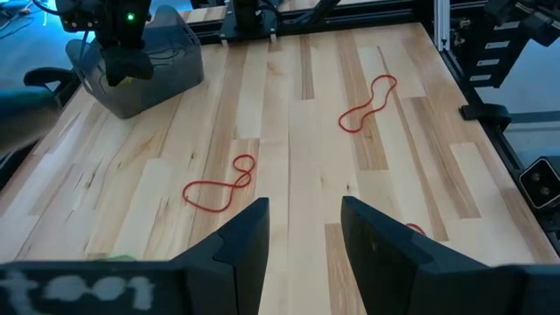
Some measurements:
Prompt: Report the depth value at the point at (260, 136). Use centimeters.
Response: About 44.1 centimeters from the camera.

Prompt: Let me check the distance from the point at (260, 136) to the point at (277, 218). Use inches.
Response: roughly 5.6 inches

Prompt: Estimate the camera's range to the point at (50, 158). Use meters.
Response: Depth: 0.468 meters.

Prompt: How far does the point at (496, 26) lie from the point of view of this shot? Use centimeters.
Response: It's roughly 59.1 centimeters from the lens.

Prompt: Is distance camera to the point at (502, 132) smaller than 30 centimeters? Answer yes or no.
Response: no

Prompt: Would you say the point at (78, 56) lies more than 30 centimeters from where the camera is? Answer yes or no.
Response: yes

